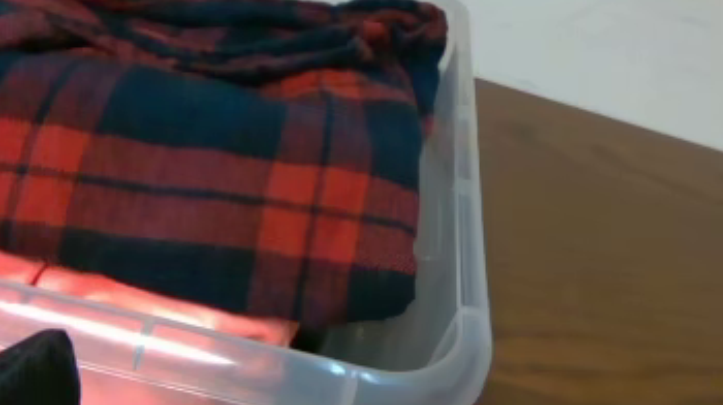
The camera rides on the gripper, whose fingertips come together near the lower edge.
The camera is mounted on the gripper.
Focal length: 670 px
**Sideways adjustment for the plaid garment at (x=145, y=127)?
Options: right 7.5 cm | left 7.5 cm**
left 7.5 cm

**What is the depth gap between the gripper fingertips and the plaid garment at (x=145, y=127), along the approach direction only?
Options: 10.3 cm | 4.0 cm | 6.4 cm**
10.3 cm

